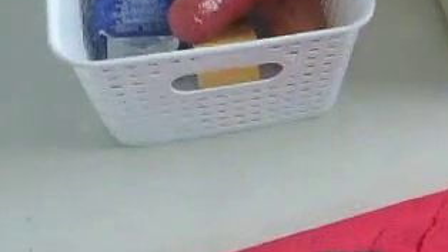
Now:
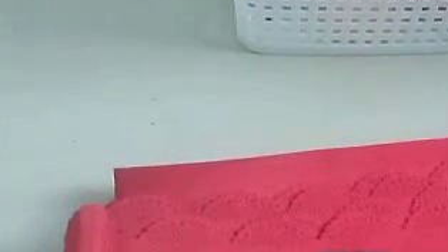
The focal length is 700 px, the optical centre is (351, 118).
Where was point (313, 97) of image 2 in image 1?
[189, 191]
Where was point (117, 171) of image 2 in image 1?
out of view
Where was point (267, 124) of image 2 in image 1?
[145, 231]
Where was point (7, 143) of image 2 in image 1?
out of view
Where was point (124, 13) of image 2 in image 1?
out of view
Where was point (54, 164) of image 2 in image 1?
out of view
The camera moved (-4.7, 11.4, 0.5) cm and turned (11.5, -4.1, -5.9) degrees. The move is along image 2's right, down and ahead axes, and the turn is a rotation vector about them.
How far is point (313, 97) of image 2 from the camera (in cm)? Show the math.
In image 1: (189, 191)
Lens distortion: small
Without the rotation = (189, 191) rotated by (-11.5, 4.1, 5.9) degrees = (222, 320)
Shift in y = 320 − 97 = 223 px
Pixels from centre = 320 − 118 = 202 px
Depth = (focal length × move down − pixels from centre × move ahead) ÷ shift = (700 × 11.4 − 202 × 0.5) ÷ 223 = (7980 − 101) ÷ 223 = 7879 ÷ 223 = 35.3 cm
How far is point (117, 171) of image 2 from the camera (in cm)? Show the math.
In image 1: out of view, so can't triangulate
Depth by eye ≈ 30.0 cm
